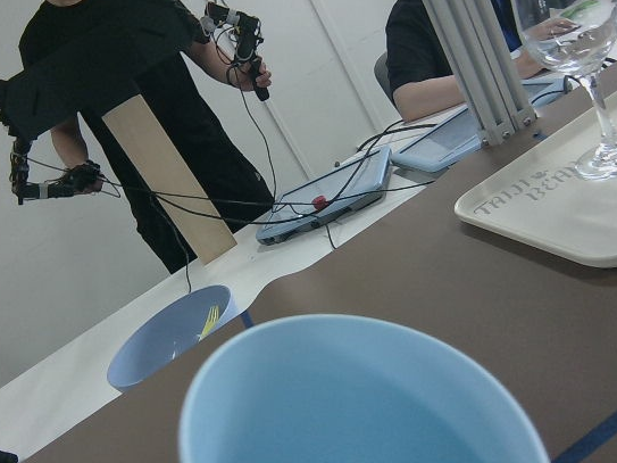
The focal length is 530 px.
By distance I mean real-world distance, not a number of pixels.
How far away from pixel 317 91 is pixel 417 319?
2236mm

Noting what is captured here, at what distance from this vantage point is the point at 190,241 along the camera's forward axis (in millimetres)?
1189

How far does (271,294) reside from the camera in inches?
24.19

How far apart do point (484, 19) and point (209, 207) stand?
741 mm

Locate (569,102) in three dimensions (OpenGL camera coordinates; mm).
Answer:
(322, 158, -660)

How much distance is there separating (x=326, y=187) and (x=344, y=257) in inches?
21.03

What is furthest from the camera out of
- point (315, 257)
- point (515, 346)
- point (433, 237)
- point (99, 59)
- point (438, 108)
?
point (438, 108)

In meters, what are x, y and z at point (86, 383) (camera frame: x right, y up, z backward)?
(-0.411, -0.283, -0.969)

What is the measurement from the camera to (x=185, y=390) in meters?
0.537

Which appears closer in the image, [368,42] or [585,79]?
[585,79]

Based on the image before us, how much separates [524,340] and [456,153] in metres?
0.593

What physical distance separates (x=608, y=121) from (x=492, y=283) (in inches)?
7.49

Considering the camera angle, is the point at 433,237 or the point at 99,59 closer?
the point at 433,237

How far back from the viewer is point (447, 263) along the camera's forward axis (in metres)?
0.492

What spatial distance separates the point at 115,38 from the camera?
3.471 ft

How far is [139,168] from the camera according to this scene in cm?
113.4

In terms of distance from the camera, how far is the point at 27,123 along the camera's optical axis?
1.048 meters

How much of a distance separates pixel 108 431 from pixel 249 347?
439 mm

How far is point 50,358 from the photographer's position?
3.985 ft

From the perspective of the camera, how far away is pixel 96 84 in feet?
3.509

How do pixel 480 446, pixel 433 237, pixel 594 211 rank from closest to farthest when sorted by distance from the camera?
pixel 480 446 → pixel 594 211 → pixel 433 237

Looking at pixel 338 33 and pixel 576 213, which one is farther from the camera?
pixel 338 33

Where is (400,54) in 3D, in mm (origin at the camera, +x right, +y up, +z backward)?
(231, 447, -1338)
